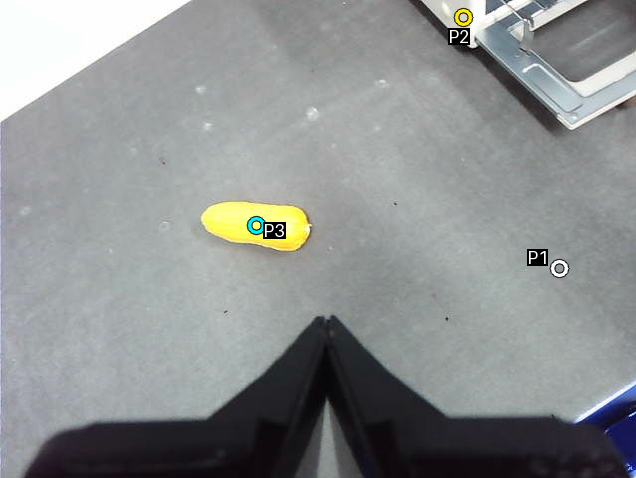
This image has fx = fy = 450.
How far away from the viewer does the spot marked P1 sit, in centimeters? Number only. 41.3
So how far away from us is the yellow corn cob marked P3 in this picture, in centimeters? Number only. 47.8
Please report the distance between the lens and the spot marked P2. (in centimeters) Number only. 49.2
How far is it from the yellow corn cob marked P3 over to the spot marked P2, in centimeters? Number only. 31.8
